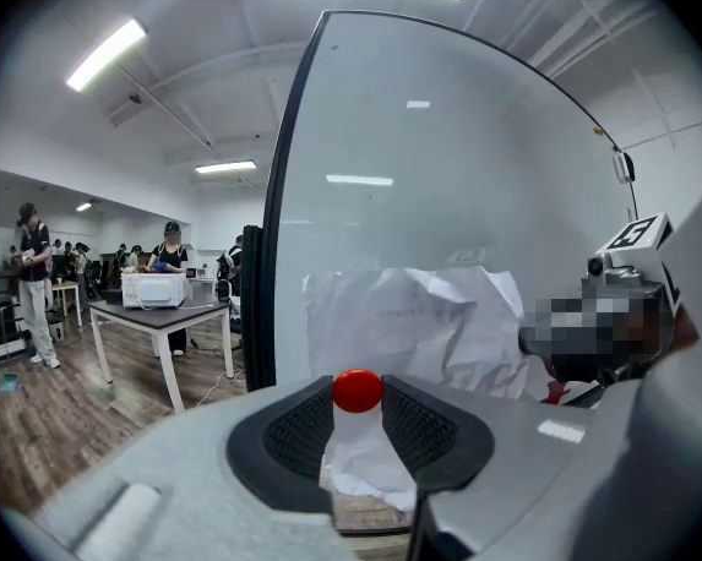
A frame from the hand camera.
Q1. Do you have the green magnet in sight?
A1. No.

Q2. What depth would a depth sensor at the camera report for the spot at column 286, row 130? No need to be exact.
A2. About 0.21 meters from the camera.

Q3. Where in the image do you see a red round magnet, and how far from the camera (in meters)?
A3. column 358, row 390, 0.08 meters

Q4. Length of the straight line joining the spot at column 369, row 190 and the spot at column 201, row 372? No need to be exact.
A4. I'd say 2.41 meters.

